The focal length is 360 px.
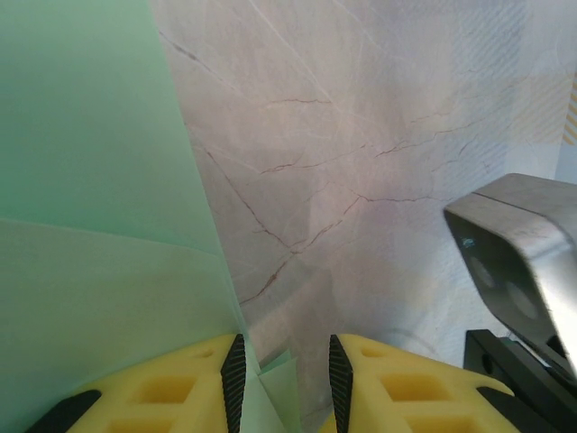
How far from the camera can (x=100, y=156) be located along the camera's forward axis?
6.3cm

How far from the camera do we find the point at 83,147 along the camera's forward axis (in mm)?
61

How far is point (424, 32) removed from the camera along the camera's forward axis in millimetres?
134

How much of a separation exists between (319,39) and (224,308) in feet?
0.25

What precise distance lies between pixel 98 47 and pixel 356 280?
0.11 meters

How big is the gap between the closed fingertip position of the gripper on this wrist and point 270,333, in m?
0.01

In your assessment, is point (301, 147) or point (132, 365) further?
point (301, 147)

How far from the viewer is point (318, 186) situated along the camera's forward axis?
4.25 inches

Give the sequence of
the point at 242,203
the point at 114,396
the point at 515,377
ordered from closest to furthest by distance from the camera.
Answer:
the point at 114,396, the point at 242,203, the point at 515,377

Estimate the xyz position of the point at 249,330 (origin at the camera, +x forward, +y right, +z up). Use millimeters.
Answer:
(99, -10, -32)

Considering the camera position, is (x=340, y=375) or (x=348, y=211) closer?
(x=340, y=375)

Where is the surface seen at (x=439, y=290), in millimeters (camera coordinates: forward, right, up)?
(205, 91, -42)

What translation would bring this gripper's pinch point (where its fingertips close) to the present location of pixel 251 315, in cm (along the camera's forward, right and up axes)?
(0.6, -1.0, 0.8)

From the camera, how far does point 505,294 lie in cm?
9.2

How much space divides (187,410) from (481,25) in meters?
0.20

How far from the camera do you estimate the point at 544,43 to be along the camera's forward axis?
26.2cm

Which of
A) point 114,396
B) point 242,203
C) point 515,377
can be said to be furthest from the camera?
point 515,377

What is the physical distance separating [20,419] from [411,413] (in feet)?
0.22

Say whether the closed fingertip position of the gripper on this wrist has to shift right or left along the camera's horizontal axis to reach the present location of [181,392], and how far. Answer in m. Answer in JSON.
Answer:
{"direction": "left", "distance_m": 0.021}

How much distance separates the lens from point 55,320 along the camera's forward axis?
0.204 feet

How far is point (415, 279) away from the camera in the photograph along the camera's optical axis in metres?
0.18

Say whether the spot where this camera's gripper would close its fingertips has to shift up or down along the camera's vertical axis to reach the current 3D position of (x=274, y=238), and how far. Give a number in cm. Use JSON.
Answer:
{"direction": "up", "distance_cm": 2.9}

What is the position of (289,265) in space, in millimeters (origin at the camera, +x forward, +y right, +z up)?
(106, 2, -14)

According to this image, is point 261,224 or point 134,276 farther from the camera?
point 261,224

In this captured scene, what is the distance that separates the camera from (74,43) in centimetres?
5.7

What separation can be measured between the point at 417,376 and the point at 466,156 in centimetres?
15.9
